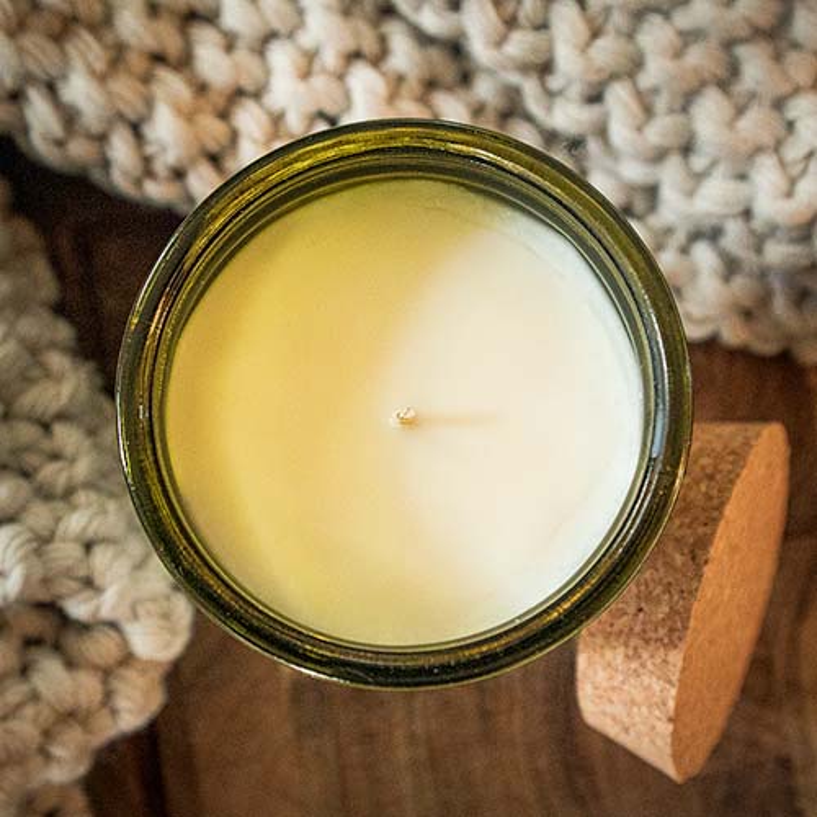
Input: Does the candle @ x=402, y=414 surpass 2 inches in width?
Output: yes
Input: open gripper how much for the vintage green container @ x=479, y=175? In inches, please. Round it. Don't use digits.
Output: three inches
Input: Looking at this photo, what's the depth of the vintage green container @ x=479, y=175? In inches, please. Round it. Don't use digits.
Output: eleven inches
